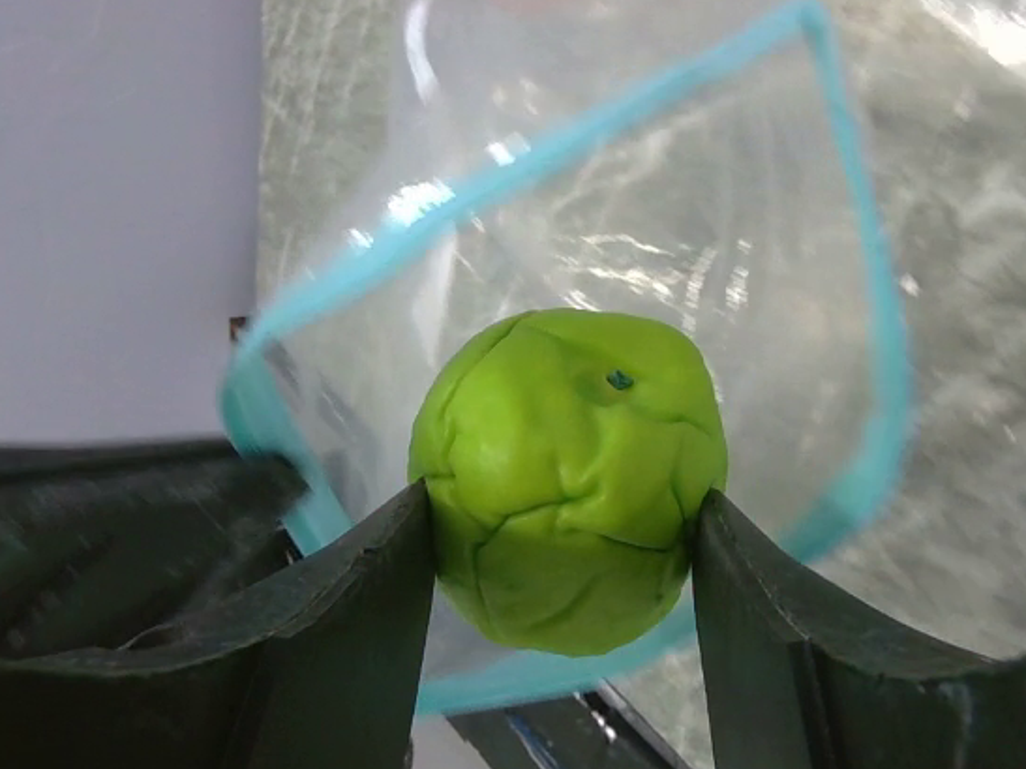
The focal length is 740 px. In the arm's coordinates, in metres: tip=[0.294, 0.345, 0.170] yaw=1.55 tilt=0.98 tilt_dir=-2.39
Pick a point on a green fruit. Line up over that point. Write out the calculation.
Green fruit: pixel (569, 443)
Where the gripper would land: (903, 393)
Offset right in the picture ≈ 0.017 m, after correcting for the viewing angle (in raw pixels, the point is left of the landing spot)
Offset up in the picture ≈ 0.018 m, after correcting for the viewing angle (in raw pixels, the point is below the landing spot)
Picture right, in the arm's axes = (cos(yaw), sin(yaw)) = (cos(1.55), sin(1.55)) = (0.021, 1.000)
Picture up, in the arm's axes = (-sin(yaw), cos(yaw)) = (-1.000, 0.021)
Move = offset right * picture right + offset up * picture up = 0.017 * (0.021, 1.000) + 0.018 * (-1.000, 0.021) = (-0.018, 0.017) m
Target = tip + move = (0.294, 0.345) + (-0.018, 0.017) = (0.276, 0.362) m
Length of the move = sqrt((-0.018)^2 + 0.017^2) = 0.025 m
Lined up before moving (within 0.02 m)? 0.025 >= 0.02, so no
